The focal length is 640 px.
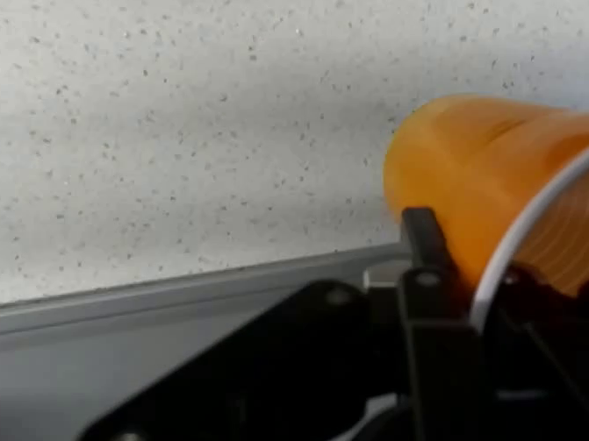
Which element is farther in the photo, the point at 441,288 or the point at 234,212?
the point at 234,212

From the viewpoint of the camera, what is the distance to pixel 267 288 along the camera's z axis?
1.095ft

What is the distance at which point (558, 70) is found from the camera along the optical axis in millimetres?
314

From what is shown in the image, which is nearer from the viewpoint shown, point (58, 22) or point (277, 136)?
point (58, 22)

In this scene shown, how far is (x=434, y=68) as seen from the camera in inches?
11.99

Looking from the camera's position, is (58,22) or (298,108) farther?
(298,108)

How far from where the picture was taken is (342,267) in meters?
0.332

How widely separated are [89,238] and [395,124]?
0.159m

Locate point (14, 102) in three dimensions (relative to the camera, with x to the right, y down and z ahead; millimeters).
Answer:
(-123, -53, 285)

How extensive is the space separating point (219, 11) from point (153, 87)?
45 millimetres

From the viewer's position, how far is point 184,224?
319mm

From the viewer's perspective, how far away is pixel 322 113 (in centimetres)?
30.6

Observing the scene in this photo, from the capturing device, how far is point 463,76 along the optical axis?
12.13 inches

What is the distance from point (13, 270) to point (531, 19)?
0.278 m

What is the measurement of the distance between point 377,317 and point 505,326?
23 mm

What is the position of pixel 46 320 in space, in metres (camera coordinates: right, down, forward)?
(-0.121, 0.049, 0.322)

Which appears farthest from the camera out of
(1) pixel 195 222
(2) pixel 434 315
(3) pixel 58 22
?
(1) pixel 195 222

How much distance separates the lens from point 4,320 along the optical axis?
12.45 inches

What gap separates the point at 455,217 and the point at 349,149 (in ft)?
0.555

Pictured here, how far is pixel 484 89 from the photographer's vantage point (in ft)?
1.026

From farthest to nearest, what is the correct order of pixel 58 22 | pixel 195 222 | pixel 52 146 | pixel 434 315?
1. pixel 195 222
2. pixel 52 146
3. pixel 58 22
4. pixel 434 315

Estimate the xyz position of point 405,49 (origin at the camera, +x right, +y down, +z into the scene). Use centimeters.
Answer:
(5.3, -8.2, 29.9)
